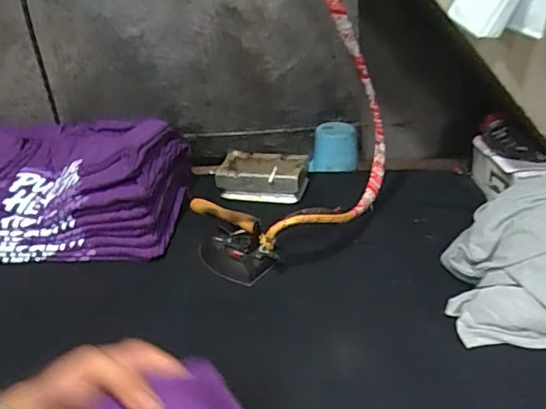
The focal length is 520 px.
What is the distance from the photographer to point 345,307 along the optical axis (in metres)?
0.937

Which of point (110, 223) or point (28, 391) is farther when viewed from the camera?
point (110, 223)

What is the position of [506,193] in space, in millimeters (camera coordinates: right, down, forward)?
(434, -20, 957)

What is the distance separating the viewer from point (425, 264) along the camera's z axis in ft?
3.355

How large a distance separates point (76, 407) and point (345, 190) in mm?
1067

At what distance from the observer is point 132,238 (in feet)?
3.518

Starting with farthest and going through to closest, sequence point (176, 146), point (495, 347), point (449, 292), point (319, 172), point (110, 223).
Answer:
1. point (319, 172)
2. point (176, 146)
3. point (110, 223)
4. point (449, 292)
5. point (495, 347)

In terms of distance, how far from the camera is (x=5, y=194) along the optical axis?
1094 mm

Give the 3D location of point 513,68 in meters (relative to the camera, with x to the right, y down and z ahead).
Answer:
(0.471, -0.266, 1.012)

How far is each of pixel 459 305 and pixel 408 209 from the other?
32.9cm

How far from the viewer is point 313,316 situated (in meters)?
0.963

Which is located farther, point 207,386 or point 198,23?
point 198,23

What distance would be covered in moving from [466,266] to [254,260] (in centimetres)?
40.1

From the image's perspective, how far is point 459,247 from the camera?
0.980m

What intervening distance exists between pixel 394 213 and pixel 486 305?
355 mm

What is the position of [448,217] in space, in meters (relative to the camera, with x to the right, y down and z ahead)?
(0.387, 0.029, 1.134)

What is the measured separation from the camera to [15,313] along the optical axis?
3.676ft

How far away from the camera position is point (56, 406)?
0.393 m

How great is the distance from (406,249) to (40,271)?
779mm

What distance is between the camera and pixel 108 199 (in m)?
1.054

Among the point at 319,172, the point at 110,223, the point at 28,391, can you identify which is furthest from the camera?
the point at 319,172

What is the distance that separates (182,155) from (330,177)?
15.95 inches

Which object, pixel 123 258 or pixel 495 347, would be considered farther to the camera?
pixel 123 258
